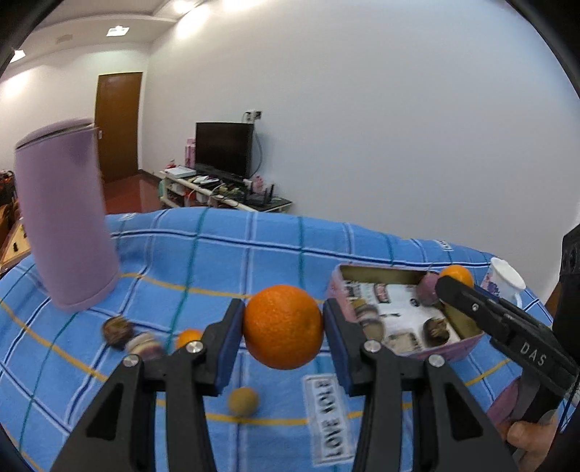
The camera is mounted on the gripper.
sensor-to-pixel column 359, row 116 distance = 3.7 feet
sensor-to-pixel column 299, row 199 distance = 5.3 feet
sensor-to-pixel column 173, row 157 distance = 8.3 feet
sensor-to-pixel column 116, row 194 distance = 8.5 feet
sensor-to-pixel column 203, row 377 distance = 0.2 feet
sensor-to-pixel column 319, row 214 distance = 5.1 feet
